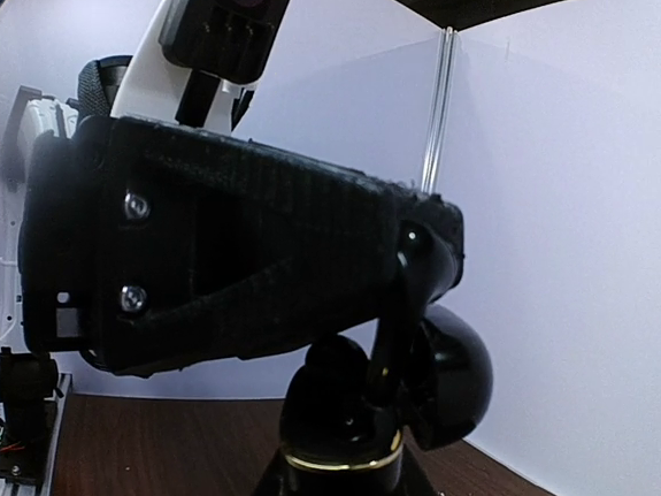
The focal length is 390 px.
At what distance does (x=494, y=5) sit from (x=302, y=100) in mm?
2306

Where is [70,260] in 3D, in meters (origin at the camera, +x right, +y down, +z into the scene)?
(-0.068, 0.003, 0.086)

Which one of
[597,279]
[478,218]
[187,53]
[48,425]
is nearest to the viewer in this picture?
[187,53]

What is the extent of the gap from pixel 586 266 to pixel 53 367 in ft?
2.653

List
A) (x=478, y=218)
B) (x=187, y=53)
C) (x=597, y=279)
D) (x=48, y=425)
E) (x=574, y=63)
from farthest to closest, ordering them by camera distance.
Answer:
(x=478, y=218), (x=574, y=63), (x=597, y=279), (x=48, y=425), (x=187, y=53)

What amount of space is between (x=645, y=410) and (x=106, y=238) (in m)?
0.678

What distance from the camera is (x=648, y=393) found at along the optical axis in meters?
0.424

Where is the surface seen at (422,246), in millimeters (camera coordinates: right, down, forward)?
(14, 0, 58)

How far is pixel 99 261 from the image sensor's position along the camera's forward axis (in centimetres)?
8.2

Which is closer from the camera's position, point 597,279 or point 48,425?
point 48,425

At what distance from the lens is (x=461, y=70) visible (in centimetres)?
87.1

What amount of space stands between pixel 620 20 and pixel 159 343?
852 millimetres

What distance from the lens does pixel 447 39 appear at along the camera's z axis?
899 mm

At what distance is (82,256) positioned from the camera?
0.088 metres

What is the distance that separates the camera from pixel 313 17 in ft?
2.382

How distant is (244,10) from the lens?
110mm

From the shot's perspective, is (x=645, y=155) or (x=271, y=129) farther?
(x=271, y=129)

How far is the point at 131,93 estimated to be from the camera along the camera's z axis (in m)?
0.116

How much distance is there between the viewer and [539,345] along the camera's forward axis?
0.616 metres

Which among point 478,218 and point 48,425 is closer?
point 48,425

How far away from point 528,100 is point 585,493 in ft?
2.462

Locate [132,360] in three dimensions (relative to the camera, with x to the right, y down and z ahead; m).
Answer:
(-0.046, 0.026, 0.080)

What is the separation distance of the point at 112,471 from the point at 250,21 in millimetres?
529
